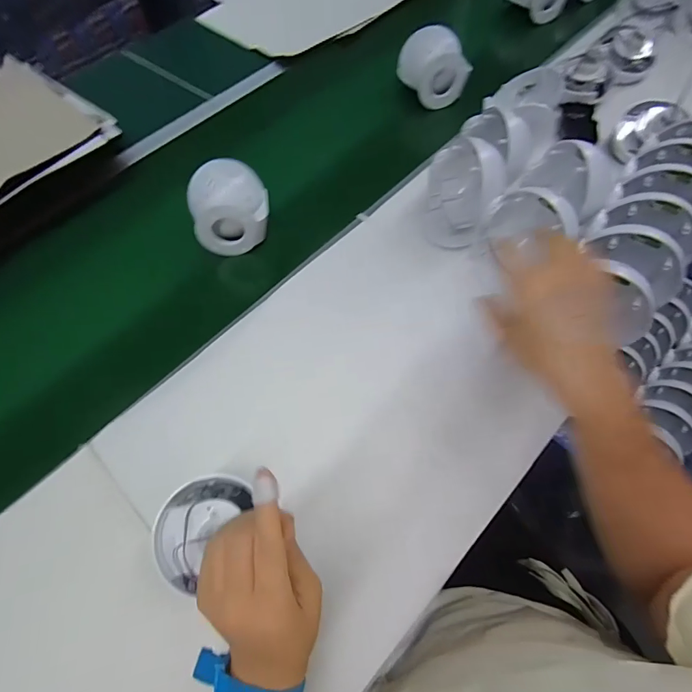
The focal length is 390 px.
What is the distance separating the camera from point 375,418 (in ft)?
1.60

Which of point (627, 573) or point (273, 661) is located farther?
point (627, 573)

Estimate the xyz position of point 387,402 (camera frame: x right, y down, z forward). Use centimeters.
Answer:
(5.2, 7.2, 49.2)

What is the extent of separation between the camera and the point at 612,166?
1.691 feet

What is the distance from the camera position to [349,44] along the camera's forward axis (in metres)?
0.84

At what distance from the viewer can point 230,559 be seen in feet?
0.77

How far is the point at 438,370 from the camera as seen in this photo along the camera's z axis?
486 mm

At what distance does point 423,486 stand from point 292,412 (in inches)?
7.00

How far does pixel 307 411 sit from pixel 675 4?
3.403 ft

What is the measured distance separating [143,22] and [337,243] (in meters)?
1.79

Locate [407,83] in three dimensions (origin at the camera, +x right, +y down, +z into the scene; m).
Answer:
(0.110, -0.470, 0.731)

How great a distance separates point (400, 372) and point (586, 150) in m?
0.35

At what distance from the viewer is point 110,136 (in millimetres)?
640

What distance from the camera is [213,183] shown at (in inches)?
21.10

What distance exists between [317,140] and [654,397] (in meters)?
0.80

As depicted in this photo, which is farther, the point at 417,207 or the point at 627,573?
the point at 417,207

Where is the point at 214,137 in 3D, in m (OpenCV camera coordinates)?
(-0.251, -0.395, 0.759)

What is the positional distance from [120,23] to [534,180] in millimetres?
1897

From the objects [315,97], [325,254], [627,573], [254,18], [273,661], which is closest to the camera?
[273,661]

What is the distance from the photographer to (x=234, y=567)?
23.3cm

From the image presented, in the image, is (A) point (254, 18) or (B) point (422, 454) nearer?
(B) point (422, 454)

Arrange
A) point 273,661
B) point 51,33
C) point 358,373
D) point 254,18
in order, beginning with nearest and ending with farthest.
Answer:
1. point 273,661
2. point 358,373
3. point 254,18
4. point 51,33

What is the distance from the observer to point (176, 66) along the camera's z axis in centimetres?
107.9
